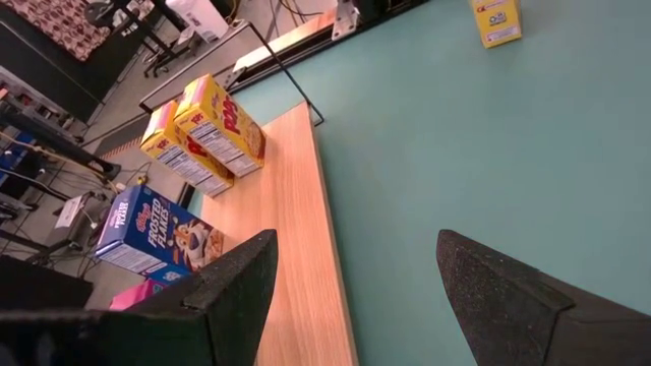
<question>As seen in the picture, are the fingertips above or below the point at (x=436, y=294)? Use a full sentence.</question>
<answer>In the picture, the fingertips are above the point at (x=436, y=294).</answer>
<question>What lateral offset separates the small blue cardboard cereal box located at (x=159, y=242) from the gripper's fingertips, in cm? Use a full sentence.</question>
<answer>The TCP must translate sideways to align with the small blue cardboard cereal box located at (x=159, y=242), by 17.9 cm left.</answer>
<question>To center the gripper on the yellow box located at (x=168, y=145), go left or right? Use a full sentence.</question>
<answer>The side of the gripper that the yellow box located at (x=168, y=145) is on is the left.</answer>
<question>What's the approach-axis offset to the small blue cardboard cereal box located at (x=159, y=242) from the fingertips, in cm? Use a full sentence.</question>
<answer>Looking down the gripper's axis, the fingertips are behind the small blue cardboard cereal box located at (x=159, y=242) by 19.0 cm.</answer>
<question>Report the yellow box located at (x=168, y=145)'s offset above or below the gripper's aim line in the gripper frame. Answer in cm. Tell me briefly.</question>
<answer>Move 3.5 cm down.</answer>
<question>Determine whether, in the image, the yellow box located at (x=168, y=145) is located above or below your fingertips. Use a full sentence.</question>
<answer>The yellow box located at (x=168, y=145) appears above the fingertips in the image.</answer>
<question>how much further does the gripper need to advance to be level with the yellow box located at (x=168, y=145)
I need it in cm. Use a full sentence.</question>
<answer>Moving straight along its axis, the tool tip reaches the level of the yellow box located at (x=168, y=145) after 29.5 cm.</answer>
